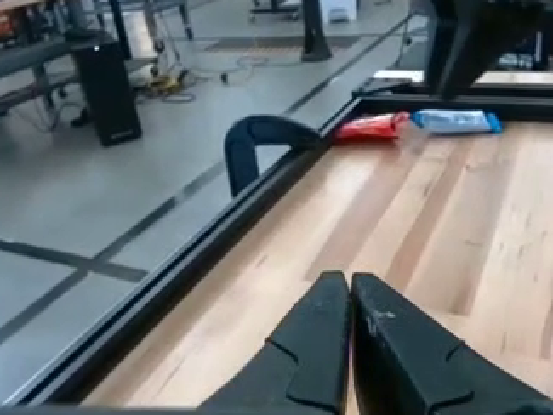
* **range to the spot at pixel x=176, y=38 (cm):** 559.8
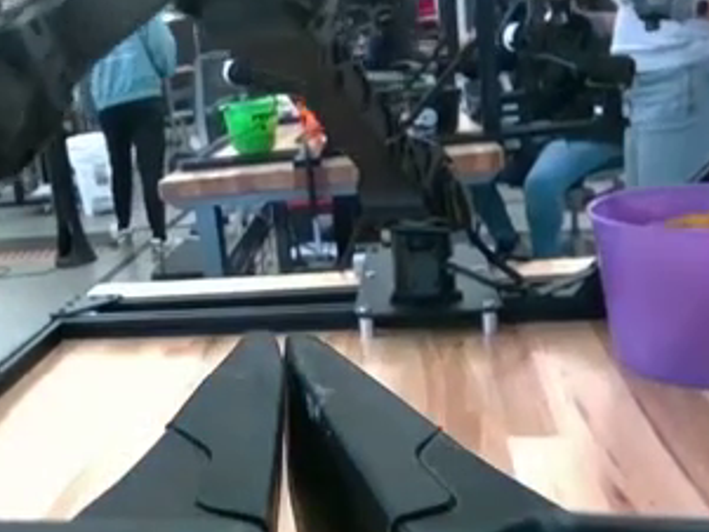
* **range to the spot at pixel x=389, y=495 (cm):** 6.4
